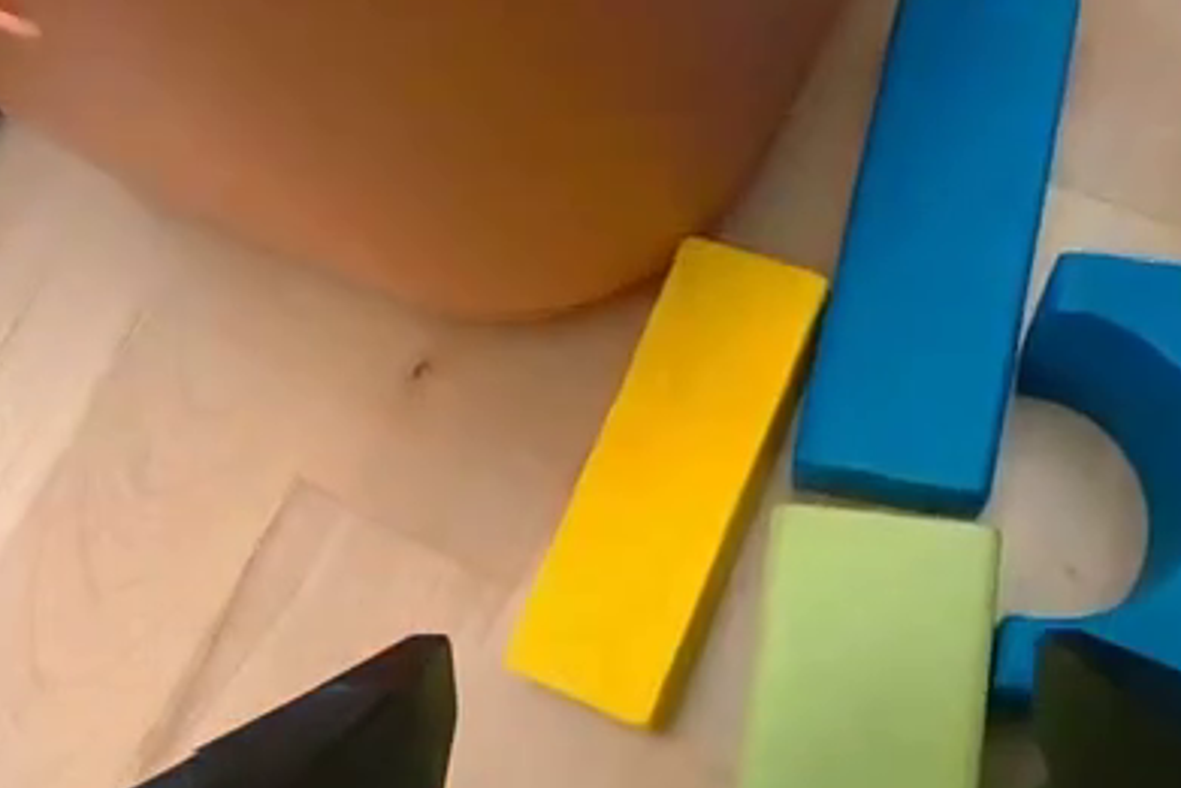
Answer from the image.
Question: Do you know how wide the block located at (662, 475) is, in cm?
Answer: 3

Question: What is the length of the block located at (662, 475) at its widest or tallest, whichever is longer, in cm?
Answer: 8

